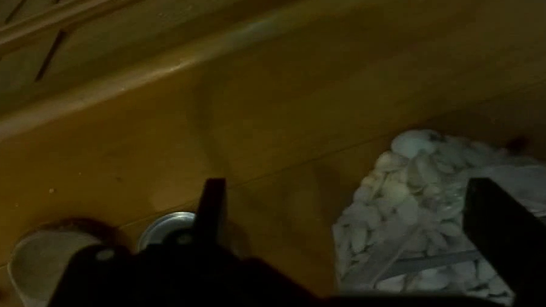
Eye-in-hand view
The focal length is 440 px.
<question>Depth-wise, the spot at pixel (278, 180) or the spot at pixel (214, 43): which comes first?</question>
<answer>the spot at pixel (214, 43)</answer>
